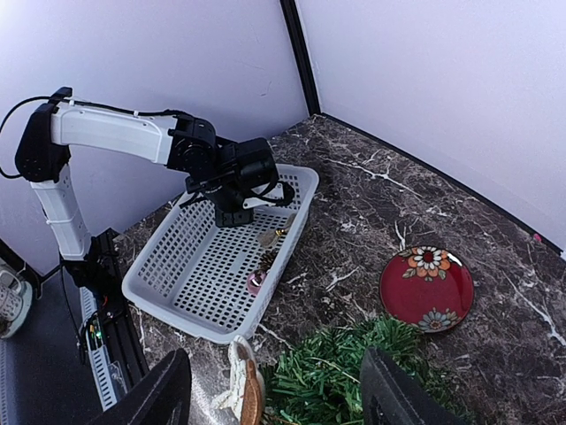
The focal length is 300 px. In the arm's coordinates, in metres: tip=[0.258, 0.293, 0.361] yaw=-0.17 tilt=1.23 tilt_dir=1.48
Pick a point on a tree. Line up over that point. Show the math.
Tree: pixel (345, 382)
Going straight down, the gripper lands at: (313, 406)
Gap right in the picture ≈ 0.022 m
Gap up in the picture ≈ 0.015 m
Picture right, in the arm's axes = (cos(yaw), sin(yaw)) = (cos(-0.17), sin(-0.17)) = (0.986, -0.169)
Picture up, in the arm's axes = (-sin(yaw), cos(yaw)) = (0.169, 0.986)
Move = gap right · picture right + gap up · picture up = 0.022 · (0.986, -0.169) + 0.015 · (0.169, 0.986) = (0.024, 0.011) m
New position = tip + move = (0.258, 0.293) + (0.024, 0.011) = (0.282, 0.304) m
Length of the move = √(0.024² + 0.011²) = 0.026 m
Lined up before the move (within 0.02 m)? 0.026 ≥ 0.02, so no
